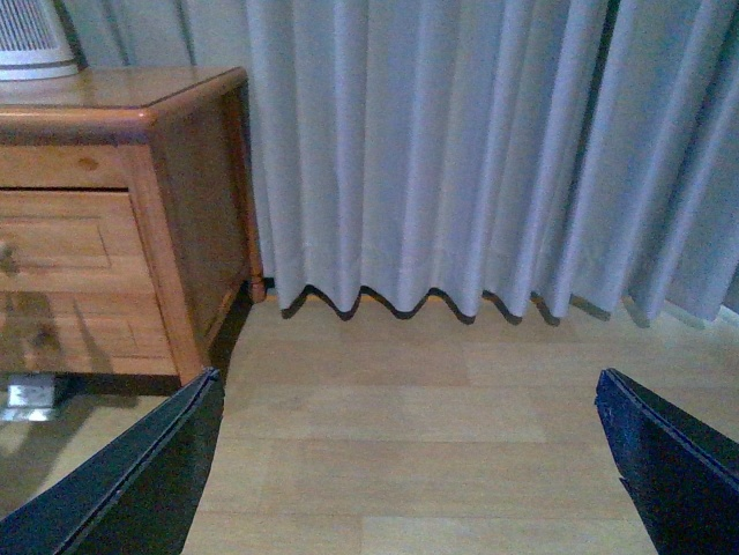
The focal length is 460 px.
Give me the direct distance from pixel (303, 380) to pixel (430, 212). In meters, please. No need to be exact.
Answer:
Roughly 0.41 meters
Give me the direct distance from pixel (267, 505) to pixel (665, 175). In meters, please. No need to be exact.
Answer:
Roughly 0.91 meters
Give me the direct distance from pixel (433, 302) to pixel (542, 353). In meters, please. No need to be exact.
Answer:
Roughly 0.27 meters
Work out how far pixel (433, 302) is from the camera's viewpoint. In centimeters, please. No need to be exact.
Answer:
Roughly 109 centimeters
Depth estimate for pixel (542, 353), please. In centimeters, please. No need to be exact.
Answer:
Roughly 94 centimeters
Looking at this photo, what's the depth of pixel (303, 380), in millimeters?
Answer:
Roughly 863 millimeters
